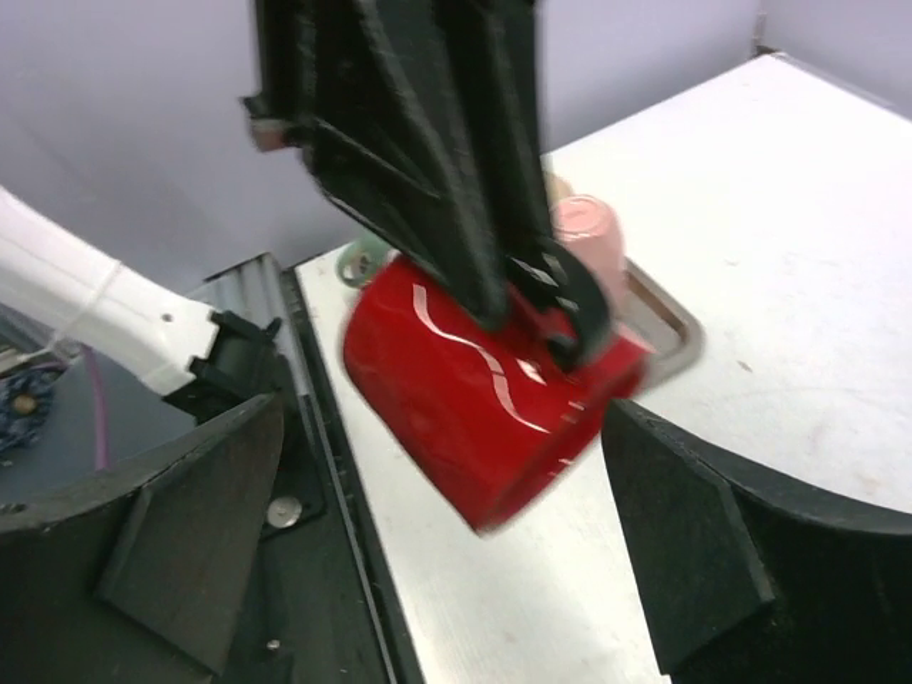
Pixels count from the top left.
Prompt: right or left: gripper position relative to the metal tray at pixel column 653, row 314 in the photo?
Response: left

Prompt: In the camera view, which way is the glossy red ceramic mug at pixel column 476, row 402 from the metal tray at pixel column 653, row 314: left or right?
Response: left

Prompt: Would a robot that picked up the metal tray at pixel column 653, row 314 and carried it to the glossy red ceramic mug need to move it farther from the camera or closer to the camera?
Response: closer

